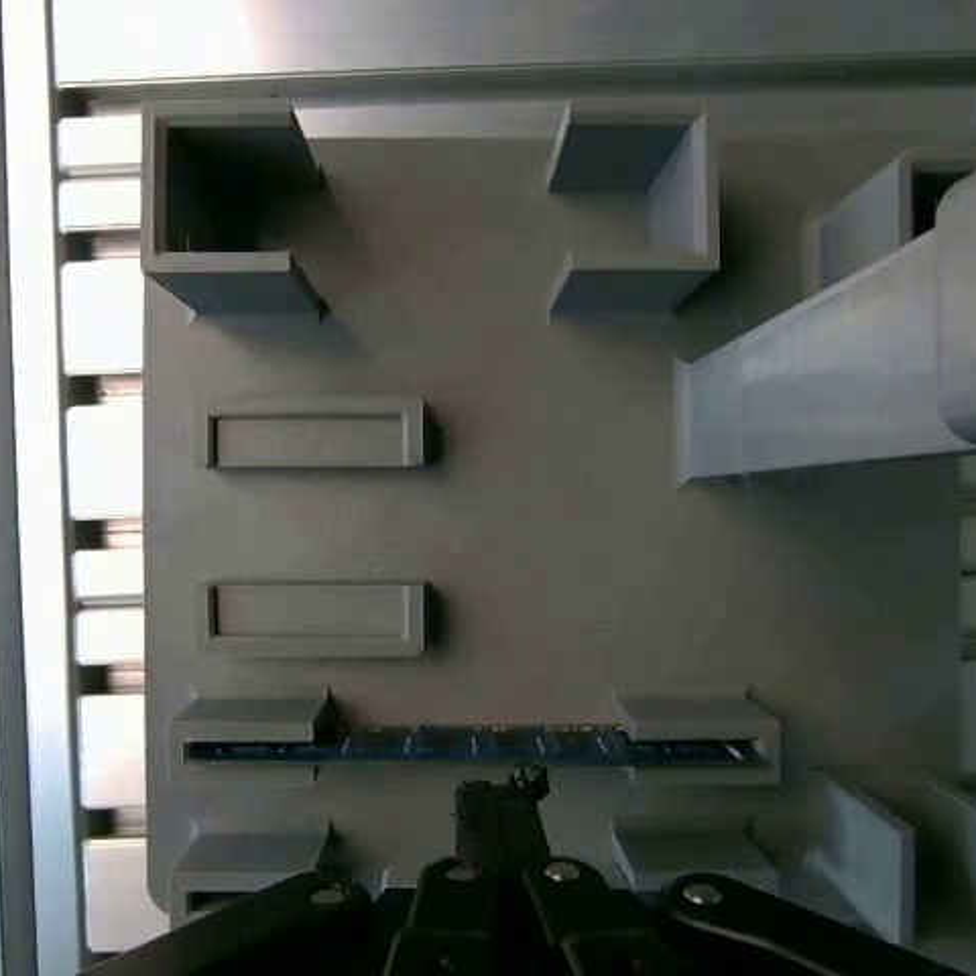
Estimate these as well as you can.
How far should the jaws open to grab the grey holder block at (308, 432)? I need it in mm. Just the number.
17

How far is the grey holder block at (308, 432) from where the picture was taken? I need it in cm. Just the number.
20.3

